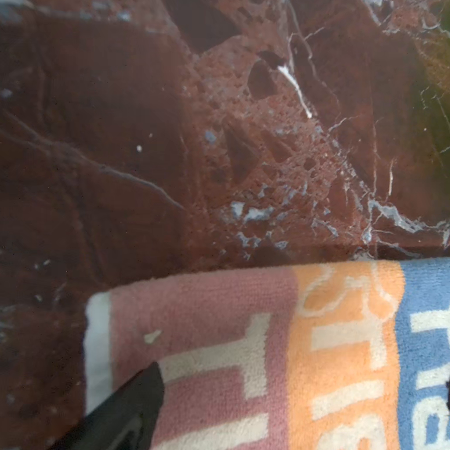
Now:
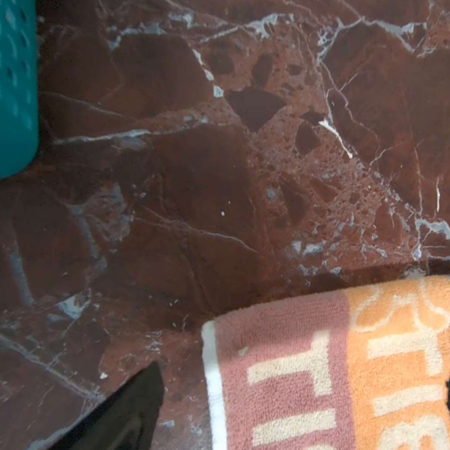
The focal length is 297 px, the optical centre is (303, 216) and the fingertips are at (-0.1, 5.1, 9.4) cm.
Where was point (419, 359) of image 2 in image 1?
[364, 351]
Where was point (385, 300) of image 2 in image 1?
[337, 281]
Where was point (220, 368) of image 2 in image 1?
[113, 362]
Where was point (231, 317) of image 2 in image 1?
[138, 289]
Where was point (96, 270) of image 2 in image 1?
out of view
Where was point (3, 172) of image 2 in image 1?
out of view
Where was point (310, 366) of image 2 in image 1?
[241, 360]
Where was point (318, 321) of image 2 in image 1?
[259, 300]
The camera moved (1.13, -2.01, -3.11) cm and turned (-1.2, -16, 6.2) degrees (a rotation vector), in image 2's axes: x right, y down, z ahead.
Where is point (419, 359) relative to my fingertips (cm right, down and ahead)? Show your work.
Same point in image 1: (364, 351)
Lens distortion: small
Without the rotation = (364, 351) rotated by (1.2, 16, -6.2) degrees = (473, 345)
Parallax in x = 473 - 419 = 54 px
Pixels from centre = 473 - 303 = 170 px
Depth = (focal length × move right - pixels from centre × move ahead) / parallax = (297 × 1.13 - 170 × (-3.11)) / 54 = (335.61 - (-528.7)) / 54 = 864.31 / 54 = 16.0 cm
Right of the camera ≈ 6.3 cm
Down from the camera ≈ 7.2 cm
From the fingertips = (right, down, depth) - fingertips = (6.3, 7.2, 16.0) - (-0.1, 5.1, 9.4) = (6.4, 2.1, 6.6) cm
Between the fingers? no
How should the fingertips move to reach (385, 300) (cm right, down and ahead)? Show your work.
Same point in image 1: (337, 281)
Lens distortion: small
Without the rotation = (337, 281) rotated by (1.2, 16, -6.2) degrees = (433, 270)
Parallax in x = 433 - 385 = 48 px
Pixels from centre = 433 - 303 = 130 px
Depth = (focal length × move right - pixels from centre × move ahead) / parallax = (297 × 1.13 - 130 × (-3.11)) / 48 = (335.61 - (-404.3)) / 48 = 739.91 / 48 = 15.4 cm
Right of the camera ≈ 4.3 cm
Down from the camera ≈ 4.1 cm
From the fingertips = (right, down, depth) - fingertips = (4.3, 4.1, 15.4) - (-0.1, 5.1, 9.4) = (4.4, -1.0, 6.0) cm
Between the fingers? no
